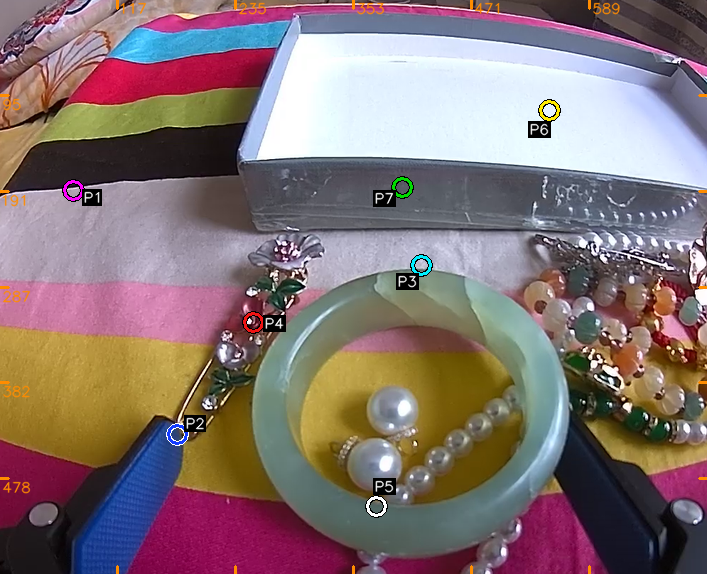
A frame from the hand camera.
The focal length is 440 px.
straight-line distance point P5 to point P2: 59 mm
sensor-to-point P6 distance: 217 mm
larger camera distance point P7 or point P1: point P1
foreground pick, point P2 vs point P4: point P2
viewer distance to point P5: 81 mm
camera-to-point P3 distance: 151 mm
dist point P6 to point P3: 144 mm
